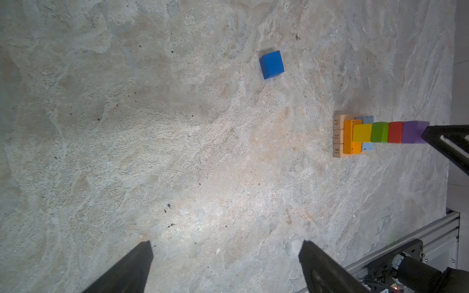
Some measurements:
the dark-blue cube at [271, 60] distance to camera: 247 millimetres
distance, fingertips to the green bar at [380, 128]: 314 millimetres
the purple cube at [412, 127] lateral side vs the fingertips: right
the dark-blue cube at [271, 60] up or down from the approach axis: up
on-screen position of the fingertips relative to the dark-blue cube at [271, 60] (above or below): below
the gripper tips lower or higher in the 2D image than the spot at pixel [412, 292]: higher
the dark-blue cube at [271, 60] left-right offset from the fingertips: 71 millimetres to the right
